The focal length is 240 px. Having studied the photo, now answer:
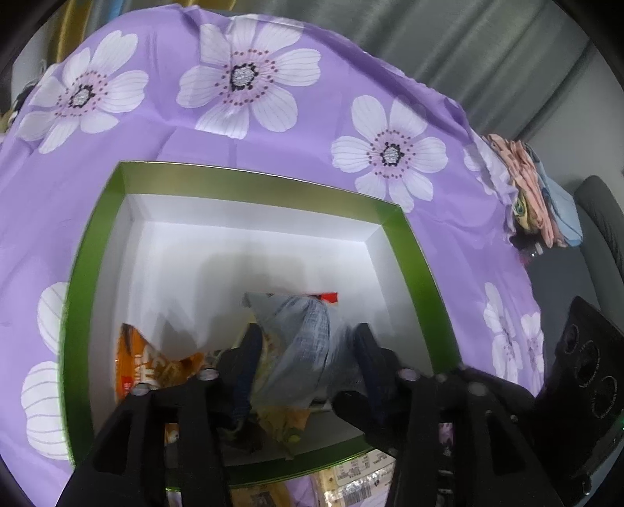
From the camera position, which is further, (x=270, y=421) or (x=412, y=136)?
(x=412, y=136)

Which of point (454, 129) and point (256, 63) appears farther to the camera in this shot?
point (454, 129)

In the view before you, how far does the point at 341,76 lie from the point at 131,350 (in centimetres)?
42.5

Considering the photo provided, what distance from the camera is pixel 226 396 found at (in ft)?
0.221

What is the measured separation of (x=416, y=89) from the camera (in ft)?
0.955

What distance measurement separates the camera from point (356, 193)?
0.681ft

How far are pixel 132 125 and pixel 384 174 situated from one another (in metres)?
0.424

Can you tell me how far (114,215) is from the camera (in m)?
0.128

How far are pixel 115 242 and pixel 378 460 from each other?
0.262 m

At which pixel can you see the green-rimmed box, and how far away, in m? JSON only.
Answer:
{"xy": [410, 250], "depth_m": 0.220}

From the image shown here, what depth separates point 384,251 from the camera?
253mm

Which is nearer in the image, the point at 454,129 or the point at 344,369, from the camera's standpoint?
the point at 344,369

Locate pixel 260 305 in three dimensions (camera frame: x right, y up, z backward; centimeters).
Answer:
(-2.6, -2.1, -12.6)

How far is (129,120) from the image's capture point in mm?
228

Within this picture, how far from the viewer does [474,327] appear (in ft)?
0.974

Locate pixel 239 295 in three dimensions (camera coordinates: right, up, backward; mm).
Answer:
(-56, -23, -187)

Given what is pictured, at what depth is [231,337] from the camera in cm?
16.6

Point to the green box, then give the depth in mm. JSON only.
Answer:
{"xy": [250, 187], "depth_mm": 178}

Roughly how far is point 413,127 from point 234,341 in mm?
447
